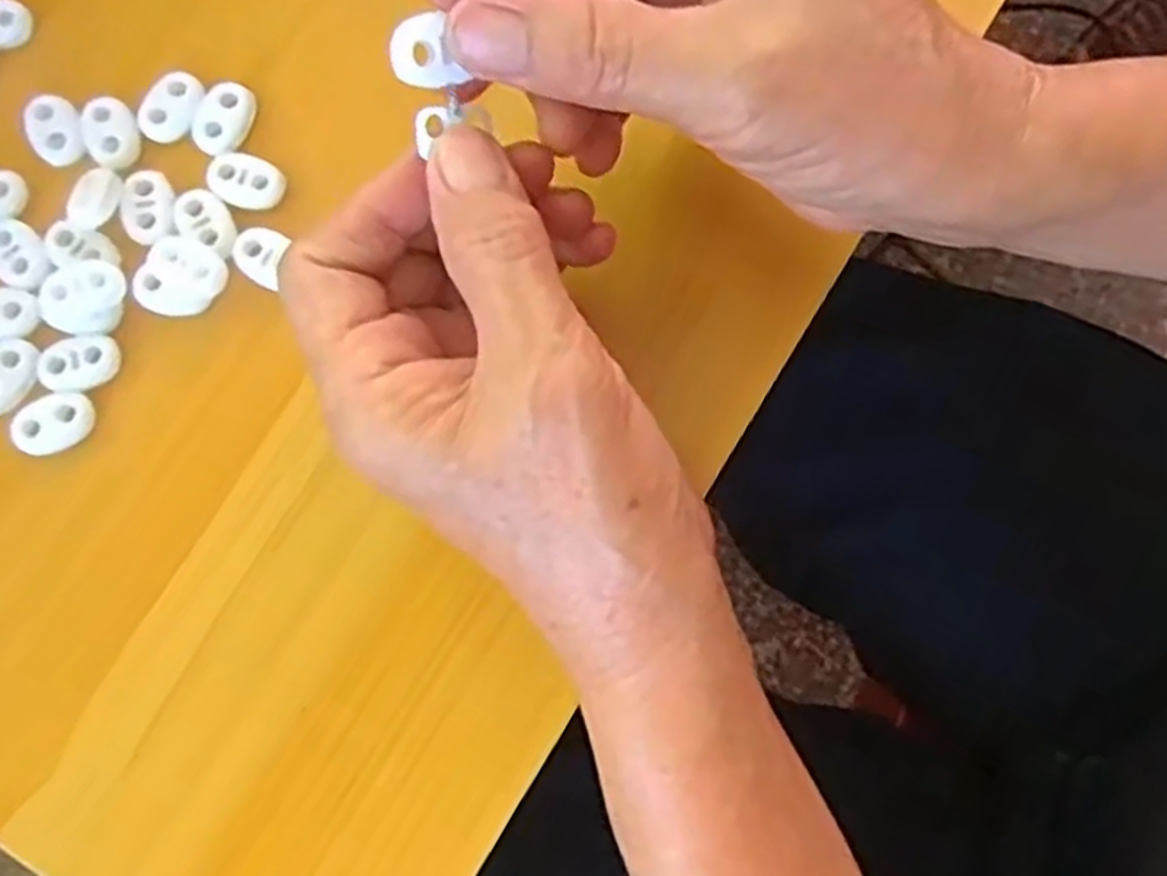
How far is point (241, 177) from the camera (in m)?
0.273
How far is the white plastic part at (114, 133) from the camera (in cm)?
27.7
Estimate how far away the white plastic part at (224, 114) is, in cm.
28.0
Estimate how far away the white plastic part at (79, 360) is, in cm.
26.7
